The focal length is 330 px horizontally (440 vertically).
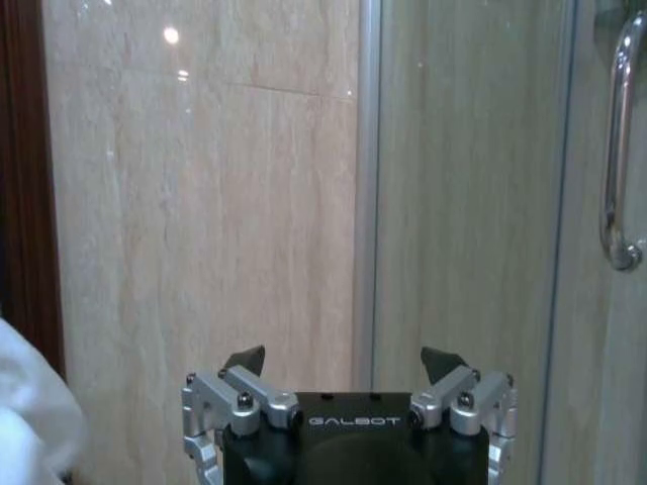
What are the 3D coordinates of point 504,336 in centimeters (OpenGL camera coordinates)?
(20.5, -7.8, -36.6)

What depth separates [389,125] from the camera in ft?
1.998

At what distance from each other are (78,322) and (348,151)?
50.2 cm

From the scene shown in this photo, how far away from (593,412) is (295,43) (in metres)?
0.569

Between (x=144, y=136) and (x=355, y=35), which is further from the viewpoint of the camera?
(x=355, y=35)

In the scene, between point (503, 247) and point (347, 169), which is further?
point (347, 169)

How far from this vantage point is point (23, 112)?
0.455 m

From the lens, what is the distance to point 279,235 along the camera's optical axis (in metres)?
0.604

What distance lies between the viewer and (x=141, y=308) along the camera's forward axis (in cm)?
53.6

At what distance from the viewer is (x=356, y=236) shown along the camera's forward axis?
2.122 feet

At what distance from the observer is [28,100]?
1.496 feet

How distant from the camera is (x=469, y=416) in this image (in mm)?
120

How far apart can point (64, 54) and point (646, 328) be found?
72.7cm

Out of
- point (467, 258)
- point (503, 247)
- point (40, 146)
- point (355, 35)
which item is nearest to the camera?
point (503, 247)

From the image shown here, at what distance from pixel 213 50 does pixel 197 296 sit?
31.2 cm

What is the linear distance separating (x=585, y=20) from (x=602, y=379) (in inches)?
9.50

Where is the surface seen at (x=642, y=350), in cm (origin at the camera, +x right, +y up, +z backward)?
(26.7, -6.6, -27.2)

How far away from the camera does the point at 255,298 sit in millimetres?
597

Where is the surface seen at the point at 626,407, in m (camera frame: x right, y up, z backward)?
(0.261, -0.105, -0.280)

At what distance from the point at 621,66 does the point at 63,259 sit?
685 mm

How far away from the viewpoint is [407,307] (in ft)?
1.795

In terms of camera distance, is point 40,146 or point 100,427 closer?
point 40,146

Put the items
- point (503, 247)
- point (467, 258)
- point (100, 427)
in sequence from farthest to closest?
point (100, 427)
point (467, 258)
point (503, 247)
